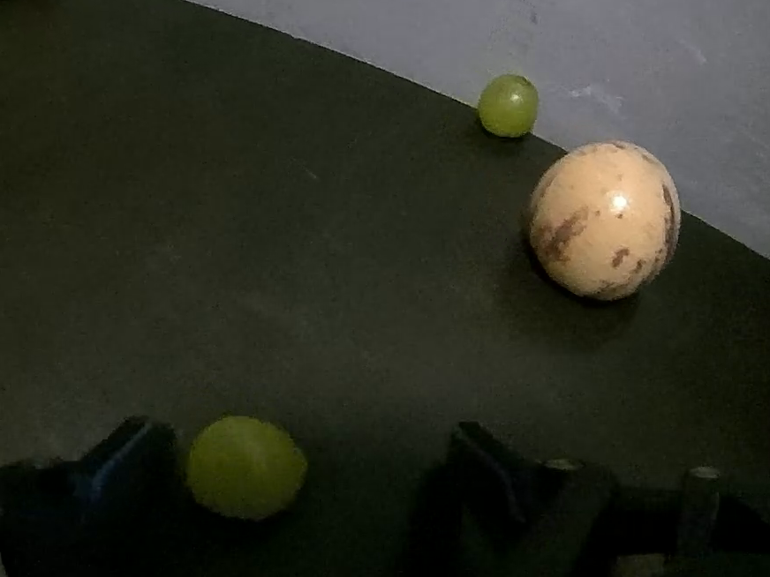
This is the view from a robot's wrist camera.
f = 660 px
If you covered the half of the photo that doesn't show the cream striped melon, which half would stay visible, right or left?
right
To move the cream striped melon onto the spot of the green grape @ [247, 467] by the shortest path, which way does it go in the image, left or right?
left
